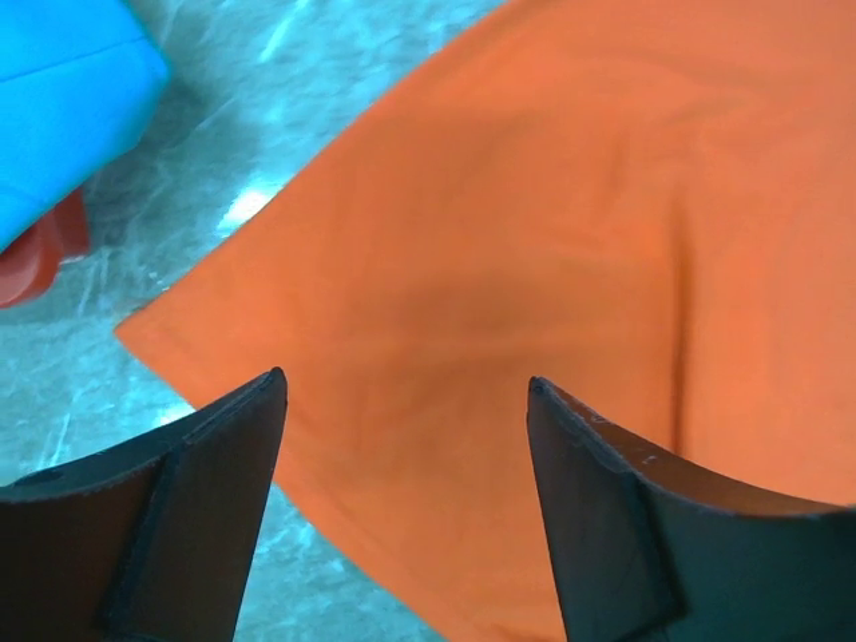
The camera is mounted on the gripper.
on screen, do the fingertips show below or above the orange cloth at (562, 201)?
Below.
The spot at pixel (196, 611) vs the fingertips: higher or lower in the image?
Lower.
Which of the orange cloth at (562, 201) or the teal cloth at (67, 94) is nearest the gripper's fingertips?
The teal cloth.
